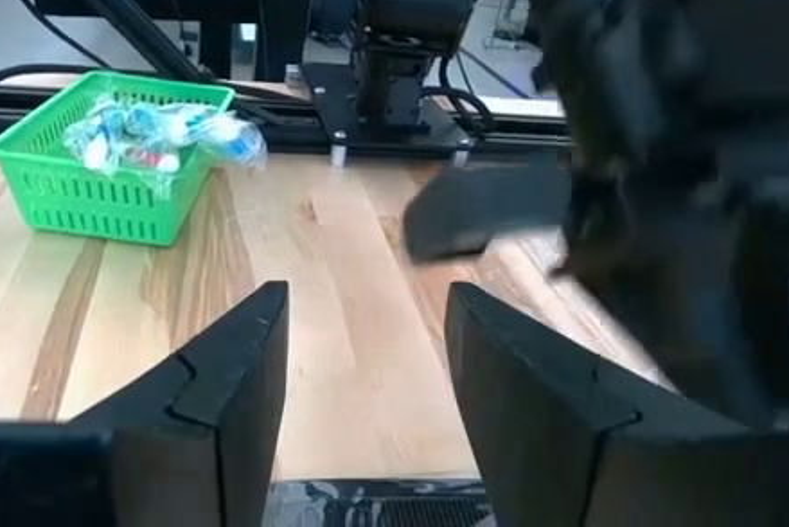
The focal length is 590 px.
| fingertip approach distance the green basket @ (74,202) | 21 centimetres. |
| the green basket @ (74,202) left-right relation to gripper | Left. |
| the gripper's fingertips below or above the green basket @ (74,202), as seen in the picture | Below. |
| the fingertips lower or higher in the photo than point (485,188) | Lower. |
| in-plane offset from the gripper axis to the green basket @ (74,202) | 15 centimetres left, then 6 centimetres down. |
